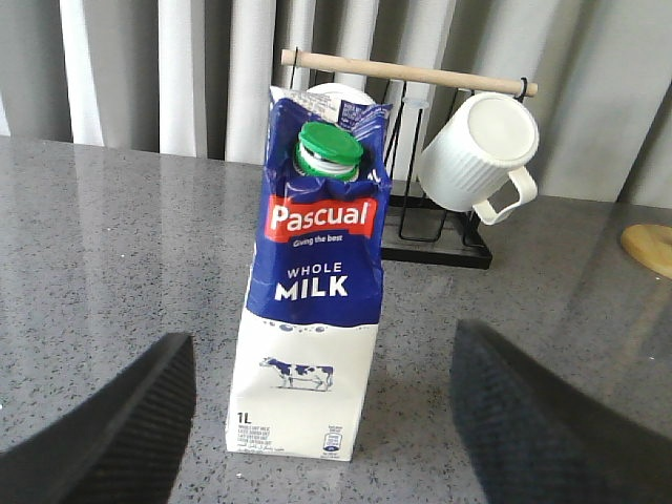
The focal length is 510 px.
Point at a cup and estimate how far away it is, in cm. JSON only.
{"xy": [484, 147], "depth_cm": 43.6}
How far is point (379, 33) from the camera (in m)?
0.619
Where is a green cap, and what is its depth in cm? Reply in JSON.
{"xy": [322, 139], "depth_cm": 22.9}
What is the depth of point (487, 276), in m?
0.514
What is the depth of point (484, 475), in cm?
9.5
